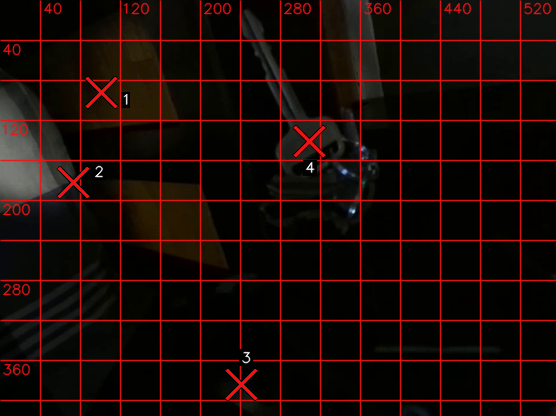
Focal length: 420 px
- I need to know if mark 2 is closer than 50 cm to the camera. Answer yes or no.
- yes
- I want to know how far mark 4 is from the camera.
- 16.3 cm
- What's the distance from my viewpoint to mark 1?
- 28.6 cm
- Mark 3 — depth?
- 10.9 cm
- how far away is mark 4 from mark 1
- 18.3 cm
